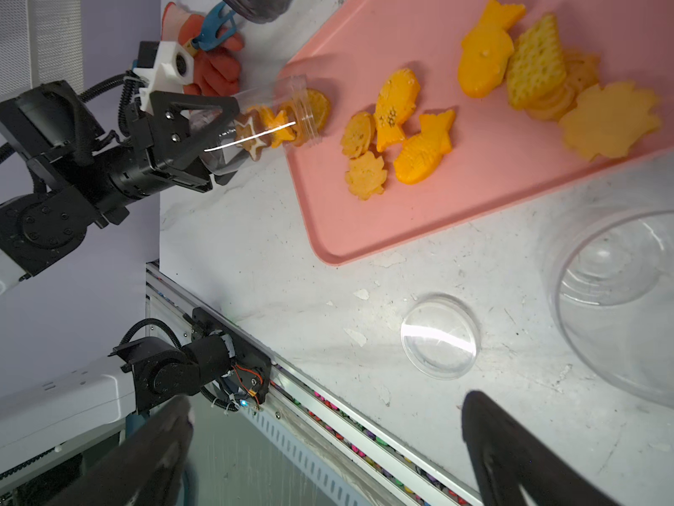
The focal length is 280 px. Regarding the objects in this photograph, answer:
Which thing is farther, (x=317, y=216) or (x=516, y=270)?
(x=317, y=216)

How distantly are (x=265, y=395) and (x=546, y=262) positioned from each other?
382mm

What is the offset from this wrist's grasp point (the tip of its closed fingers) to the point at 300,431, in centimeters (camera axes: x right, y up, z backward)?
(-4.6, -17.5, -28.9)

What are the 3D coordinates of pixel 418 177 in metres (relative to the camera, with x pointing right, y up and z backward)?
(0.067, 0.059, -0.240)

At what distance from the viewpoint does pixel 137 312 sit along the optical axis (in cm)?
64.3

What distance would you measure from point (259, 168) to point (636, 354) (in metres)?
0.39

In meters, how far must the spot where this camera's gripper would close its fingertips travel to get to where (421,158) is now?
0.20

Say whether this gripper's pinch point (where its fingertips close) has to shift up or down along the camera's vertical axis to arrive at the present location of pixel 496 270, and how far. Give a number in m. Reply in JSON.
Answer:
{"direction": "up", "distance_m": 0.036}

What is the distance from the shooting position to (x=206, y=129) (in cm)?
25.3

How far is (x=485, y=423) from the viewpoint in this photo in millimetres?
86

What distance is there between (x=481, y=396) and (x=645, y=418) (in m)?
0.20

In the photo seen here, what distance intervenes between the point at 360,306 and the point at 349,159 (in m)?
0.15

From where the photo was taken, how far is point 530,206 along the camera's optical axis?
0.711 feet

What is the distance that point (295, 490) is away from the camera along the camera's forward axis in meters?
0.41

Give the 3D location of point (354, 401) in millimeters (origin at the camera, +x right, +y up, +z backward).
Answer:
(20, -158, -330)

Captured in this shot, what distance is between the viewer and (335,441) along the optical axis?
1.172 feet

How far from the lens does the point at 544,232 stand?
0.704ft

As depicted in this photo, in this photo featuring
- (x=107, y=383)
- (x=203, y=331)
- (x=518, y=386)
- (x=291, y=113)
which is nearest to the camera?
(x=518, y=386)

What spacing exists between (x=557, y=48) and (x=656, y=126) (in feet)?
0.22

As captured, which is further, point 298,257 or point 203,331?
point 203,331

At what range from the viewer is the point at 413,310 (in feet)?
0.91

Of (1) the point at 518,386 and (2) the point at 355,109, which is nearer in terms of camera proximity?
(1) the point at 518,386

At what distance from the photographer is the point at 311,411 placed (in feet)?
1.25

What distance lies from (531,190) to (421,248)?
92mm

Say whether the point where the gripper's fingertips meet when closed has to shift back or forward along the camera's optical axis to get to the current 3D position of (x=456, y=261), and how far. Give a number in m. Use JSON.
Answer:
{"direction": "forward", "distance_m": 0.155}

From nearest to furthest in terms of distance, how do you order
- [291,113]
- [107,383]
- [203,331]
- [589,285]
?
[589,285] → [291,113] → [107,383] → [203,331]

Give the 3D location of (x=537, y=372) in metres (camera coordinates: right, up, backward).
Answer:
(0.154, -0.086, -0.227)
